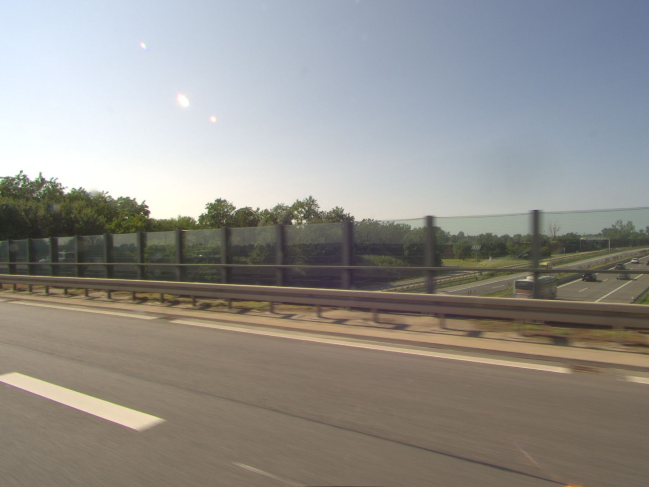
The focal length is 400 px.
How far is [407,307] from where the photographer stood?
23.1 feet

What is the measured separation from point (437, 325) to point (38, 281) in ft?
47.1

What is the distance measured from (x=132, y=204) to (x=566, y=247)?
83159 mm

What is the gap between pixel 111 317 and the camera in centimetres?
960

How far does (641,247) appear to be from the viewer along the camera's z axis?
638cm

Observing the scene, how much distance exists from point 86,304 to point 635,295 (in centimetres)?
1338

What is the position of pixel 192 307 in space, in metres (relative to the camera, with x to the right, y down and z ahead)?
(-3.47, 1.60, 10.58)

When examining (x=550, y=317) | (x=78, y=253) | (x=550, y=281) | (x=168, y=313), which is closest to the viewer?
(x=550, y=317)

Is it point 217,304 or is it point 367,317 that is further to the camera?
point 217,304

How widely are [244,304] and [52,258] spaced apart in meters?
11.3

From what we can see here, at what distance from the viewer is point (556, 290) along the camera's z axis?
7.08 m

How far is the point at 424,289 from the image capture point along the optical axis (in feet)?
27.6

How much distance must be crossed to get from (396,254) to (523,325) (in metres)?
2.91

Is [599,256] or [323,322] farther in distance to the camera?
[323,322]

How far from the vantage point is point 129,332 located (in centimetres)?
781

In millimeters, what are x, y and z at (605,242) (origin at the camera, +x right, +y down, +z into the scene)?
(4830, -15, 6647)

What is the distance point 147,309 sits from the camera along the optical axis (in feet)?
34.5

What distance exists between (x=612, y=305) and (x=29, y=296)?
55.7 feet

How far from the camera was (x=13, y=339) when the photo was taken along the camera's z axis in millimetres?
7352

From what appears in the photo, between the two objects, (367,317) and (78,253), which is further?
(78,253)

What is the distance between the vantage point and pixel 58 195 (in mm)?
63481

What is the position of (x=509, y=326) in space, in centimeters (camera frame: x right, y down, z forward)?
(335, 144, 705)

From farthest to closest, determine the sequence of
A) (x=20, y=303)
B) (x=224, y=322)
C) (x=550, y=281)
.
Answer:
(x=20, y=303) > (x=224, y=322) > (x=550, y=281)
